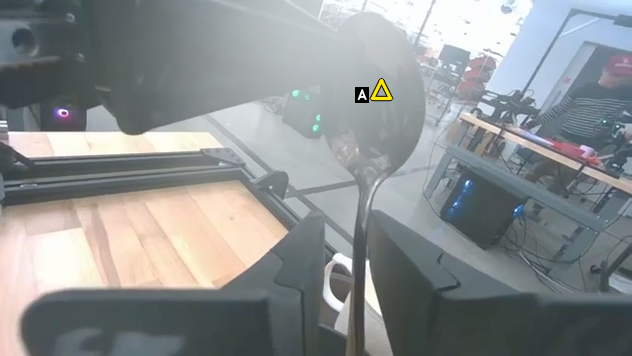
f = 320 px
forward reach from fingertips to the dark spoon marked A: 2.0 cm.
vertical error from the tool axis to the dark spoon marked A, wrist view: Up 4.5 cm.
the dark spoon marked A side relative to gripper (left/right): Right.
